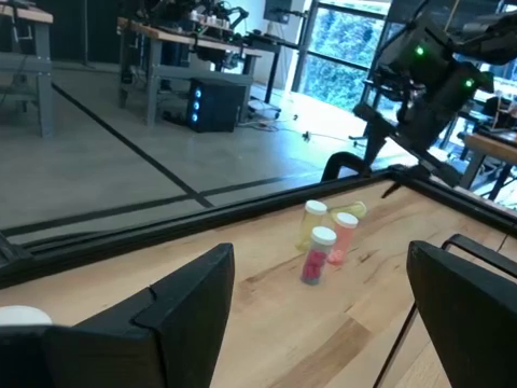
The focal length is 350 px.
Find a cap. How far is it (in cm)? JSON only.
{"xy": [322, 233], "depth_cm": 37.0}
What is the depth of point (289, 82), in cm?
441.2
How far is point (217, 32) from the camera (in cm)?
282.0
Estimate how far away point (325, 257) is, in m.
0.381
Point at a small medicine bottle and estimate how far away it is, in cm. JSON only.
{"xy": [315, 208], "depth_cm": 42.0}
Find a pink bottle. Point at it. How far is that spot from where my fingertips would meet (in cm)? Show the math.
Where the fingertips would meet: pixel (320, 257), depth ≈ 11.0 cm
Pink bottle: pixel (346, 221), depth ≈ 41.1 cm
Ahead = object depth − fingertip depth = 41.1 − 11.0 = 30.1 cm
Right of the fingertips ≈ 5.8 cm
Down from the fingertips ≈ 1.0 cm
Straight-line distance = √(ahead² + right² + down²) = √(30.1² + 5.8² + 1.0²) = 30.7 cm
